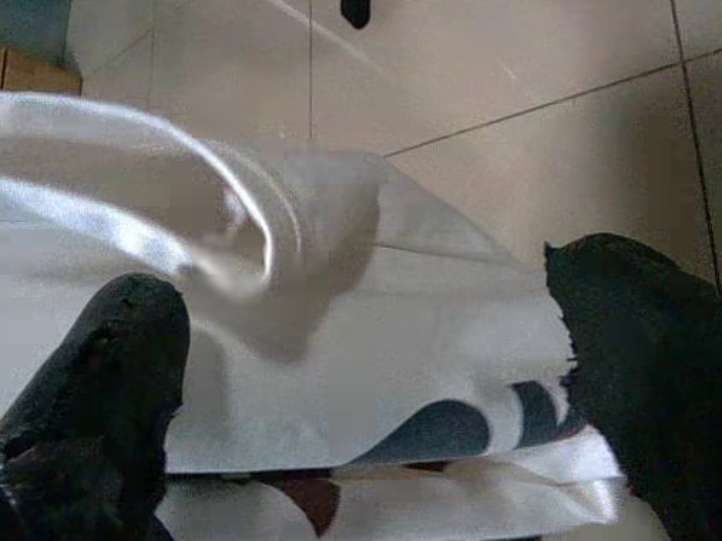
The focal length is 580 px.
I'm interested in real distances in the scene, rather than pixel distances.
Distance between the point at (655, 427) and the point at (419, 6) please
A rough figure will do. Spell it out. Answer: Eight hundred ninety-eight millimetres.
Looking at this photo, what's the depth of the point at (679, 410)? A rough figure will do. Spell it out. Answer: Seventy-one millimetres.
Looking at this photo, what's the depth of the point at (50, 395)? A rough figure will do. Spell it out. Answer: Sixty-four millimetres.
